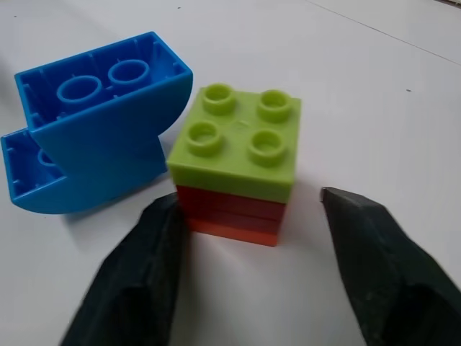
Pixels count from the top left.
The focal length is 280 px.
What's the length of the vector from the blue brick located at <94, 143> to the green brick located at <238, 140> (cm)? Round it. 4 centimetres
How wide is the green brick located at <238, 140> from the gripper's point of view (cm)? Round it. 3 centimetres
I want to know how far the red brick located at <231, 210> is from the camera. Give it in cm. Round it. 8 centimetres
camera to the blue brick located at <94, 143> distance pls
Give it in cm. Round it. 8 centimetres
